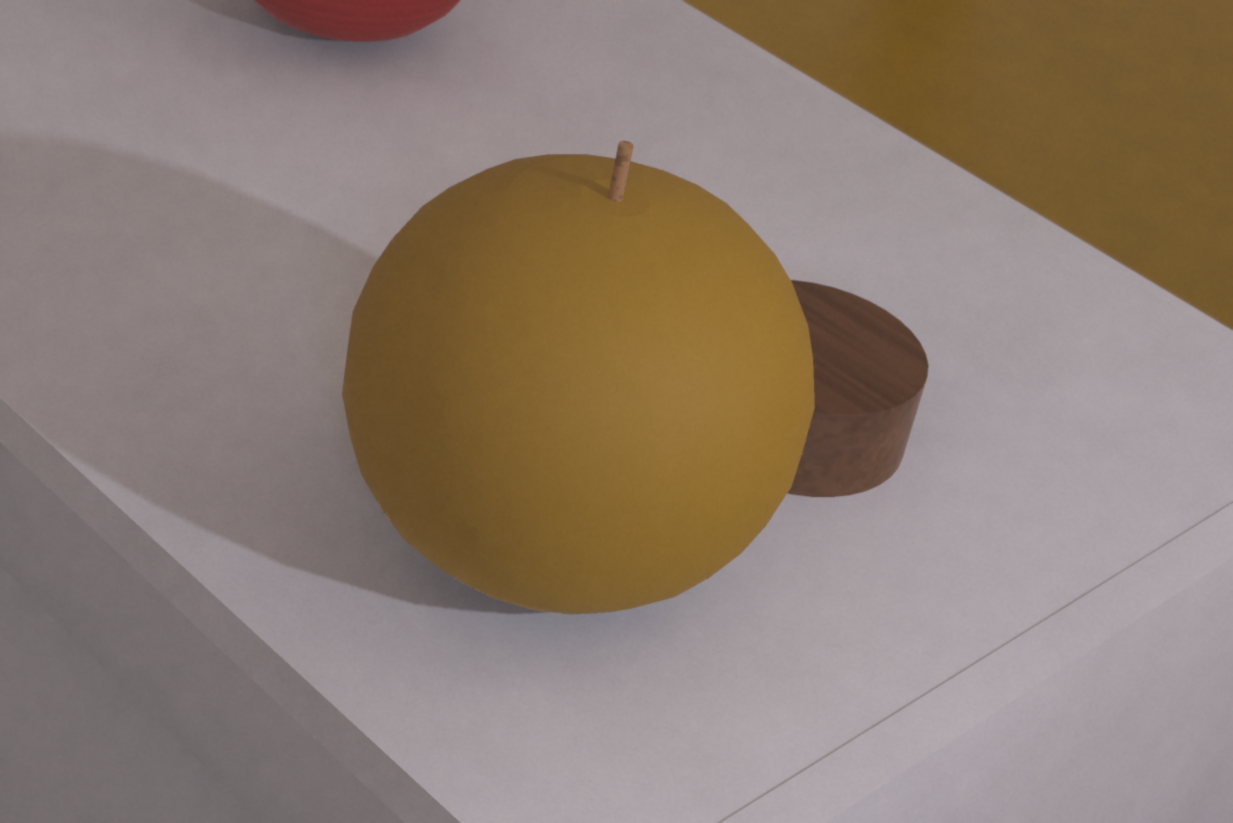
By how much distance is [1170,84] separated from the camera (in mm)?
2939

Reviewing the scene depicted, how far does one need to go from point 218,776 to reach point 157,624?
1.62 inches

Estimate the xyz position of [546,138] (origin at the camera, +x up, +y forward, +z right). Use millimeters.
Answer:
(65, 553, -17)

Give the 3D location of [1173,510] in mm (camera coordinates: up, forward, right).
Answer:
(-20, 472, 114)

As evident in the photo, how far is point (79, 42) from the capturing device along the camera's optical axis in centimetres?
55.2

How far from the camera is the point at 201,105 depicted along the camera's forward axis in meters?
0.538

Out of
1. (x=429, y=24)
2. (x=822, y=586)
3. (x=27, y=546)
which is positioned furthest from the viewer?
(x=27, y=546)

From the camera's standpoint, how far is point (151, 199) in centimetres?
50.1

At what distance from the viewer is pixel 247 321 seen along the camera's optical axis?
47.0 centimetres

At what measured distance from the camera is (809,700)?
406 mm

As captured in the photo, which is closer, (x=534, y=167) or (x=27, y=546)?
(x=534, y=167)

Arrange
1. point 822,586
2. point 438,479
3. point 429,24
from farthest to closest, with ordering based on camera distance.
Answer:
1. point 429,24
2. point 822,586
3. point 438,479

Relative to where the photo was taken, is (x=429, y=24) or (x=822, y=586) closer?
(x=822, y=586)

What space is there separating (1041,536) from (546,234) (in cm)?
13.7

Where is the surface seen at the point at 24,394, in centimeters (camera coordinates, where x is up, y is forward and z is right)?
(0.3, 43.8, -11.2)

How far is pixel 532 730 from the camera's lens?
1.273 feet

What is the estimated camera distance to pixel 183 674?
57.8 centimetres

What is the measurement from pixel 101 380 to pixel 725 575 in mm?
126

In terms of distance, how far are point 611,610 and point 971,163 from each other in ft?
7.658

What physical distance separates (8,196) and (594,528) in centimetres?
18.6

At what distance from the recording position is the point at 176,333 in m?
0.463

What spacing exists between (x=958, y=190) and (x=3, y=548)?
0.898ft
